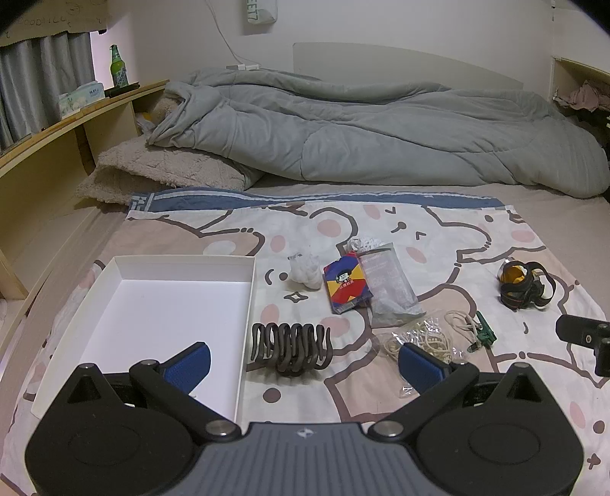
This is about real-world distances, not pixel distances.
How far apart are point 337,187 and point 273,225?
25.9 centimetres

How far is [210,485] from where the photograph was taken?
0.041 meters

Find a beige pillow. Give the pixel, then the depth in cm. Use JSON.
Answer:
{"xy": [160, 172], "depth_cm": 59.9}

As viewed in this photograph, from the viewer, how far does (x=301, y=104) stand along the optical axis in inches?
30.13

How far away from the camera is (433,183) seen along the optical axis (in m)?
0.723

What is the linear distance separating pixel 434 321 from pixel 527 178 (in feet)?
2.552

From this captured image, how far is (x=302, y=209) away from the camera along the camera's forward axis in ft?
1.941

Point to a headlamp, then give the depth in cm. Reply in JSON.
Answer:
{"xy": [524, 284], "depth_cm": 37.2}

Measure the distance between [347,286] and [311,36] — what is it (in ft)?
3.626

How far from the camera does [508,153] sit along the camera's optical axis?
684 millimetres

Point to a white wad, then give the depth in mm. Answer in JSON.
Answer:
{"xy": [305, 269], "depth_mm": 437}

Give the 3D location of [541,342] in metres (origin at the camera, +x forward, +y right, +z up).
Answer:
(0.330, 0.379, -0.100)

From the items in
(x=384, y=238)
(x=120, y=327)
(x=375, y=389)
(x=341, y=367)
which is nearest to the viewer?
(x=375, y=389)

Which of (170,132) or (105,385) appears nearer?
(105,385)

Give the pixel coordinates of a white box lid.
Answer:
(244, 290)

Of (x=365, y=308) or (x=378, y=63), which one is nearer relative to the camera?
(x=365, y=308)

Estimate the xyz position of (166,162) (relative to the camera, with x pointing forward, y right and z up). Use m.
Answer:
(0.602, -0.340, 0.288)

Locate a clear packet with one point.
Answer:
(391,284)

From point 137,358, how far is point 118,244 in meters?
0.286

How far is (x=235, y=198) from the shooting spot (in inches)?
25.12

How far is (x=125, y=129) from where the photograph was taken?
0.785 m

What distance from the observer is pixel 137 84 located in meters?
0.769

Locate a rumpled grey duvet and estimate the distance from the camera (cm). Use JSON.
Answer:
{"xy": [362, 134], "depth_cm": 72.1}
